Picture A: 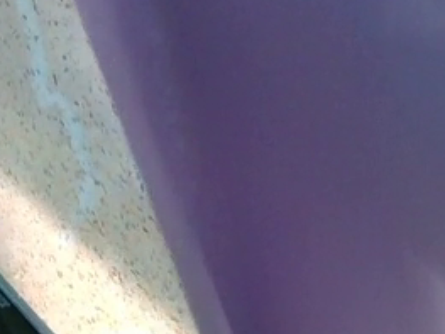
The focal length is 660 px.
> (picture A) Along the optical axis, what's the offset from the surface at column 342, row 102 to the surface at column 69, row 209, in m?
~0.150 metres
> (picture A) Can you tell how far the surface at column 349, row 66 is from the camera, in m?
~0.106 metres
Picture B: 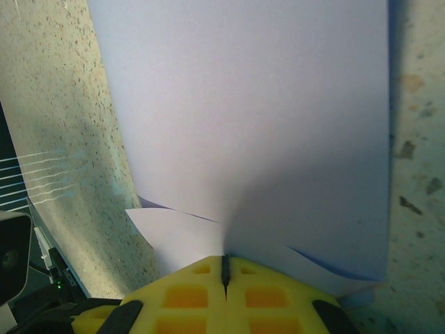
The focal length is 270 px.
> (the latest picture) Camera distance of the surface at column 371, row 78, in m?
~0.048 metres
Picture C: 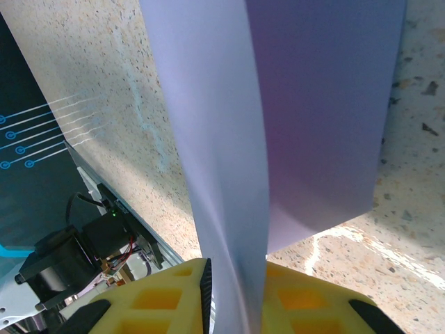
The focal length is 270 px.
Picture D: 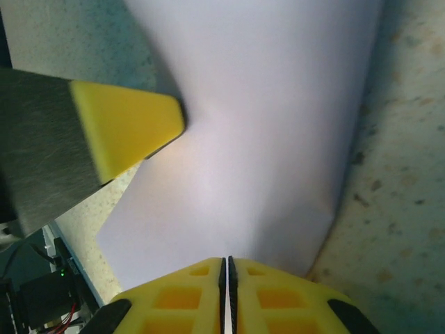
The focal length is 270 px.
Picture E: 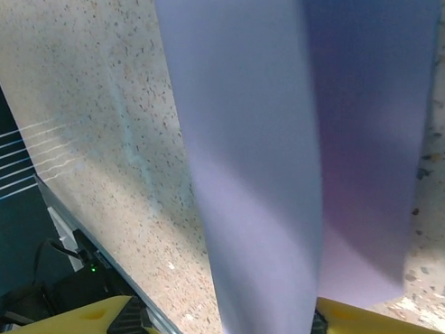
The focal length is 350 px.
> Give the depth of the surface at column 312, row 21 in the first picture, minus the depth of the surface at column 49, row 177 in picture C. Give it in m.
-0.540 metres
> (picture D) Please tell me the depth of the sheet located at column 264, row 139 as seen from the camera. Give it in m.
~0.085 metres
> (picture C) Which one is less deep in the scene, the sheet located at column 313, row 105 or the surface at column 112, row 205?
the sheet located at column 313, row 105
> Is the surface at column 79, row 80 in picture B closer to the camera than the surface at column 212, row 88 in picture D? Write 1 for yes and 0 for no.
0
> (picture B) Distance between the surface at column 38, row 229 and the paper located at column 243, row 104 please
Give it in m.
~0.658 metres
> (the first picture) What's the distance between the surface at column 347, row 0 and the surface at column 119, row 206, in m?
~0.135 metres
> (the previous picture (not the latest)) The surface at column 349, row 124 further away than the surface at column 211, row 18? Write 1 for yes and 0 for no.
0
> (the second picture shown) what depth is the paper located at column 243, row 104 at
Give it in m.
~0.071 metres
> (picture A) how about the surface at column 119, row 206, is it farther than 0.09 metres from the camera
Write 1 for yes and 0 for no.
1
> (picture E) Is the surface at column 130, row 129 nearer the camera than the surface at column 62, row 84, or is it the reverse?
the surface at column 130, row 129
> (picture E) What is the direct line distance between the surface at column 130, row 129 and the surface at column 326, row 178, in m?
~0.146 metres
